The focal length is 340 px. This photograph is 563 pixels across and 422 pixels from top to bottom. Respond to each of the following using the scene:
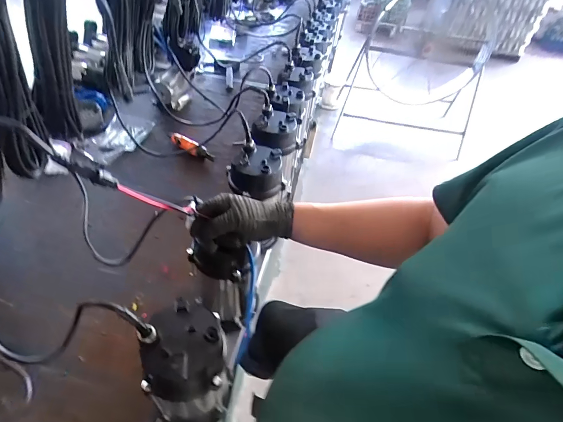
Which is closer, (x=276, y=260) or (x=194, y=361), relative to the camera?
(x=194, y=361)

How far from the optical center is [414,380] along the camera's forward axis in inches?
10.22

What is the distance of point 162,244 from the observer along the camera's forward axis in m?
0.847

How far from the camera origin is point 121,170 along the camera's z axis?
1.040 m

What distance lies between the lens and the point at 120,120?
3.946 feet

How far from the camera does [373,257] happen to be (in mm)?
546

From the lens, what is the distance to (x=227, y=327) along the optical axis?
707mm

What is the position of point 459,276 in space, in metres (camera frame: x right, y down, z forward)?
(0.133, 0.050, 0.270)

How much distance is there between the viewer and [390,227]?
0.527 m

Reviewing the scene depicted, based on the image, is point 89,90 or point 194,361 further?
point 89,90

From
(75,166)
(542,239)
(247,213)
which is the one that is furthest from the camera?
(247,213)

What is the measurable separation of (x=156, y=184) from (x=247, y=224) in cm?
63.2

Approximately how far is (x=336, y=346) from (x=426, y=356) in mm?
118

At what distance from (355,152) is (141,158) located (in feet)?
5.993

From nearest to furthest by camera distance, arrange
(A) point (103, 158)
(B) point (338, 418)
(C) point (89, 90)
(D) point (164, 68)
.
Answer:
(B) point (338, 418) → (A) point (103, 158) → (C) point (89, 90) → (D) point (164, 68)

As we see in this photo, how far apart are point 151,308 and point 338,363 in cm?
53.4

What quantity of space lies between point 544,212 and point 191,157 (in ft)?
3.271

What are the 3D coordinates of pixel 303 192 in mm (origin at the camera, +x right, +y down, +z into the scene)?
(144, -132, 2421)

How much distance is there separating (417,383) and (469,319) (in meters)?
0.061

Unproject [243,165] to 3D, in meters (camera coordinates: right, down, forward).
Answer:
(-0.087, -0.102, 0.751)

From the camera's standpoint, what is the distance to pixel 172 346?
447 millimetres

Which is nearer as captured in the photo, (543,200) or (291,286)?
(543,200)

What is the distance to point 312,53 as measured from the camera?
121.7 centimetres
